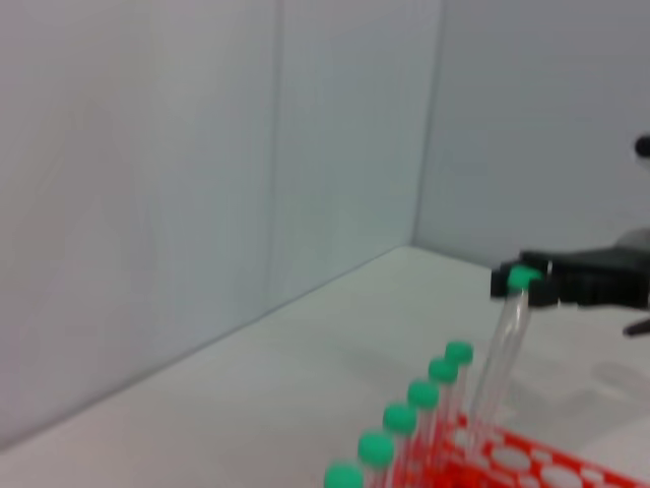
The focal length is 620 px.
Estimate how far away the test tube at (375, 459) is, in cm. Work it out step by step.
Physical span ≈ 1.9 cm
Opposite edges: (360, 459), (393, 459)
Span in pixels = 393 - 360 = 33 px
Depth = focal length × physical span / span in pixels = 620 × 1.9 / 33 = 35.7 cm
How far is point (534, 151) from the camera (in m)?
0.876
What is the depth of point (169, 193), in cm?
56.0
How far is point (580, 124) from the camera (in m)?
0.835
